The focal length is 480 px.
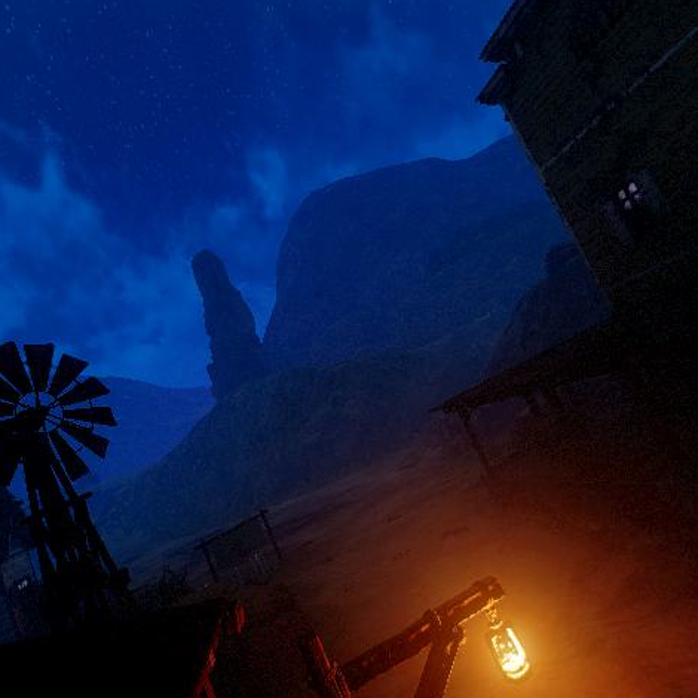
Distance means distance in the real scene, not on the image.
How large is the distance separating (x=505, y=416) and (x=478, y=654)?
22.6 m

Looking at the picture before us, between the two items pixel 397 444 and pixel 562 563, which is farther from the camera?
pixel 397 444

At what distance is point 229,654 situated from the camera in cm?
1028

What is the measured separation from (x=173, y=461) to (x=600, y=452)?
215ft

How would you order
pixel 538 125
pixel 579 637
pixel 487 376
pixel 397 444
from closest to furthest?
pixel 579 637 < pixel 538 125 < pixel 487 376 < pixel 397 444

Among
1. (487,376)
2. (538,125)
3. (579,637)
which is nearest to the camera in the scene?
(579,637)

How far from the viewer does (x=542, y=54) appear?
1346 centimetres

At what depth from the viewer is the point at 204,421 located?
7387cm

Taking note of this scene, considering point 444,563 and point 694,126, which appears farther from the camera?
point 444,563

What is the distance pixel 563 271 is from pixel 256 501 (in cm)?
3351

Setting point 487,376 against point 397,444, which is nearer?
point 487,376

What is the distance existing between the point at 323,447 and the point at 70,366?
38977 millimetres

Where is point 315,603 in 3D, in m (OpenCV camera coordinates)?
(-1.01, 7.57, 13.87)

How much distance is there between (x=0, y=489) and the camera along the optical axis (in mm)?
24329

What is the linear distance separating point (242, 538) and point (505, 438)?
15.0m

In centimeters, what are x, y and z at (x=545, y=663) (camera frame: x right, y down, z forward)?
(305, 493, 759)

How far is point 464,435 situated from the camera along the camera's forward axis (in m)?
29.8

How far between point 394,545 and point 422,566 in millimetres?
2925

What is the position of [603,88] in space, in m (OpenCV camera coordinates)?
(6.22, -6.39, 12.40)

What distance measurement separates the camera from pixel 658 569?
889 cm

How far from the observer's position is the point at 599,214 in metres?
13.6

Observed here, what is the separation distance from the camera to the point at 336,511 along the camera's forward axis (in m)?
26.4

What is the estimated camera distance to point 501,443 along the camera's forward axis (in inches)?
1019
